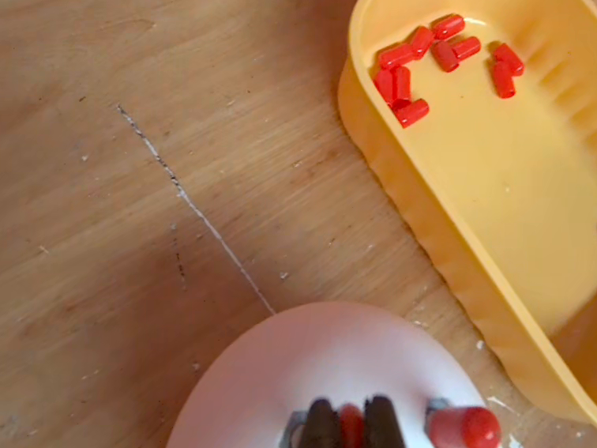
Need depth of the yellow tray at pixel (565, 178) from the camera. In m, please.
0.328m.

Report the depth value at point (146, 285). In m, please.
0.263m.

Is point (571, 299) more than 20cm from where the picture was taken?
Yes.

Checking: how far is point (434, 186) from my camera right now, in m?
0.237m.

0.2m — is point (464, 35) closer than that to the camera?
No.

